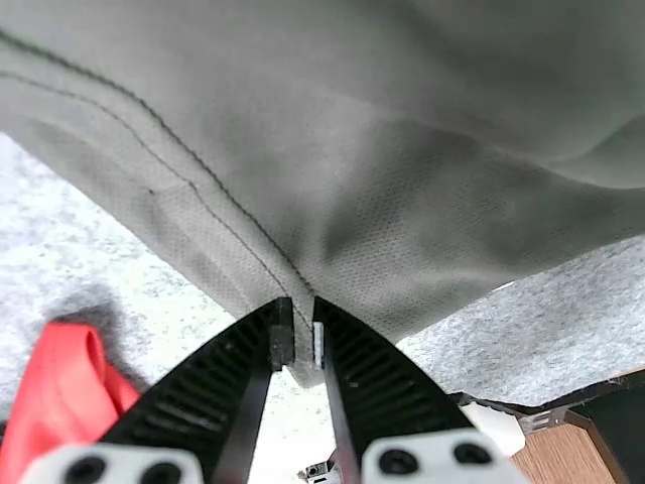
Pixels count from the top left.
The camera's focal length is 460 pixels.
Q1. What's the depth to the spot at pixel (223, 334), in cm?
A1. 11.1

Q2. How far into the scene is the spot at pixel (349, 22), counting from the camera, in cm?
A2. 9.7

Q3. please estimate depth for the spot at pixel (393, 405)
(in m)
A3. 0.087

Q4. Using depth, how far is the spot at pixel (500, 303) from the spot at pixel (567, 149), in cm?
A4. 7.4

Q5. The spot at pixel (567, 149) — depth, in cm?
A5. 13.5

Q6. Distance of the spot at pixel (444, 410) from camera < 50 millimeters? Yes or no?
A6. no

